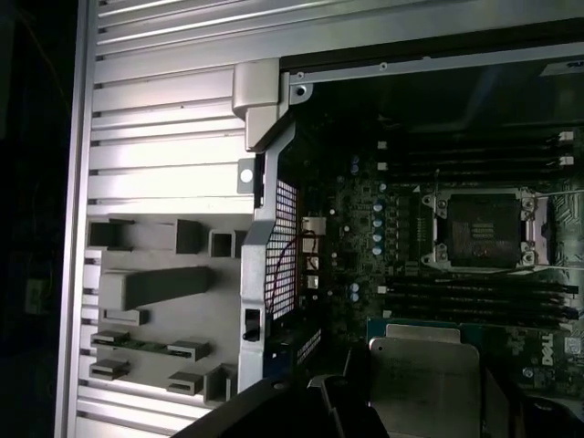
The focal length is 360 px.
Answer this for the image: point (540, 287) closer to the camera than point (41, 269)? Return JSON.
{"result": true}
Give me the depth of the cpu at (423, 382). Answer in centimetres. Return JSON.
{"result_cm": 11.9}
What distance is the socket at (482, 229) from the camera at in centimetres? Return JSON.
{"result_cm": 31.1}
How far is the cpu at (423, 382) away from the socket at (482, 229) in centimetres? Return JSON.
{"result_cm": 23.2}
